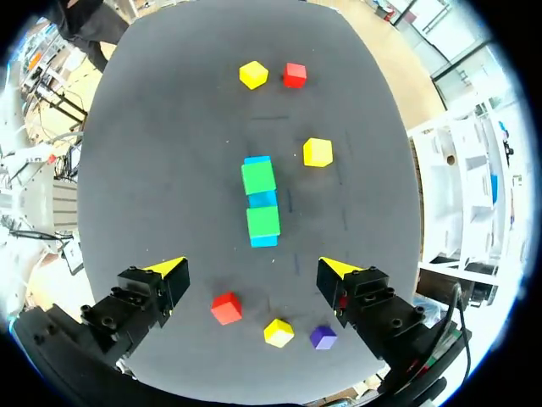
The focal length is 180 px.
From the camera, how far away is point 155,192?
222 millimetres

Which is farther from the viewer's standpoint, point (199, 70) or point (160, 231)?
point (199, 70)

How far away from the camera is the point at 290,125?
0.811ft

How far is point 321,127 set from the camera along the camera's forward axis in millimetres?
252

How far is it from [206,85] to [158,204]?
0.653 feet

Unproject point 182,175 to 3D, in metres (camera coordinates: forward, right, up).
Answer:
(0.227, -0.104, 0.030)

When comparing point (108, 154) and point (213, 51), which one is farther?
point (213, 51)

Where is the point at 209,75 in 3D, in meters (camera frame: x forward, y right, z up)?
(0.241, -0.082, 0.204)

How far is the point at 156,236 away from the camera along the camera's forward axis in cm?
21.8

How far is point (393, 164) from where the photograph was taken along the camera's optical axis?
0.264 metres

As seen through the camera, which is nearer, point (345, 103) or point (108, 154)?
point (108, 154)

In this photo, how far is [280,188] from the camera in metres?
0.239

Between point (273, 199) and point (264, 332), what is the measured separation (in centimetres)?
20.5

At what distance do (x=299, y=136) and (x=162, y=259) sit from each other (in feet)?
0.876

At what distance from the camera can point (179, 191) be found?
0.740ft

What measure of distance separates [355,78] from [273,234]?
1.153 ft

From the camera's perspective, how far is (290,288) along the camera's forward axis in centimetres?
23.2
